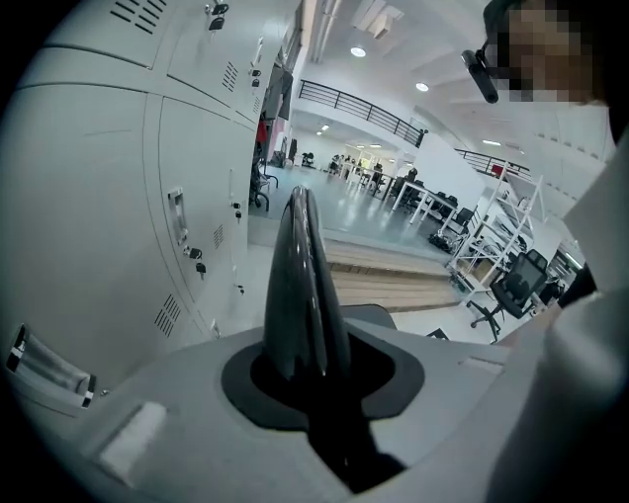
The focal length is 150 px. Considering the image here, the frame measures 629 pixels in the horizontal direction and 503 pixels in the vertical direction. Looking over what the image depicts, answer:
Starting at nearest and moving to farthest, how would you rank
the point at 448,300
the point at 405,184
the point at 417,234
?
1. the point at 448,300
2. the point at 417,234
3. the point at 405,184

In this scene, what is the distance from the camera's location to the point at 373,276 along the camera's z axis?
130.8cm

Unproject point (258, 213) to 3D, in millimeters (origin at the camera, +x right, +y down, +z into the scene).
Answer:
(-500, -334, 1257)

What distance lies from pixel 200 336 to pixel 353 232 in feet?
4.694

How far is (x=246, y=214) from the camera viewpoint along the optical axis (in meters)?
0.749

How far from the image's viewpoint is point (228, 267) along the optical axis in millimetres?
576

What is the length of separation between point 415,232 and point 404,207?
2.047 metres

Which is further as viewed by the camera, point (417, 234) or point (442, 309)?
point (417, 234)

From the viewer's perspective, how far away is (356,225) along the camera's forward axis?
65.55 inches

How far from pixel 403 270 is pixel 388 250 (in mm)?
311

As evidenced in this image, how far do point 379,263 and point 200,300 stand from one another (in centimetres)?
134.4

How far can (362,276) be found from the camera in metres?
1.263

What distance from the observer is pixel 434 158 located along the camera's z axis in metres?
4.147

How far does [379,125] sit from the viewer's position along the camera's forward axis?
14.262ft

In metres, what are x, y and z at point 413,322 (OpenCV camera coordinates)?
(0.890, 0.651, 1.127)

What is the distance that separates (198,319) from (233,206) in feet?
1.279

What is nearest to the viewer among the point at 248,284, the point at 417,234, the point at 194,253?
the point at 194,253

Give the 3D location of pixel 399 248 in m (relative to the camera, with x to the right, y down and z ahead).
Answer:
(0.983, -0.029, 1.593)

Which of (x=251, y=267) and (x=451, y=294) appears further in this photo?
(x=451, y=294)

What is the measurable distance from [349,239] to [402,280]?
0.689 metres

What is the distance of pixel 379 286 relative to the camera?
1.222m

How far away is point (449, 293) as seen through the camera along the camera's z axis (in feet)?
4.738

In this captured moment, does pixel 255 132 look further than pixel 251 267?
No
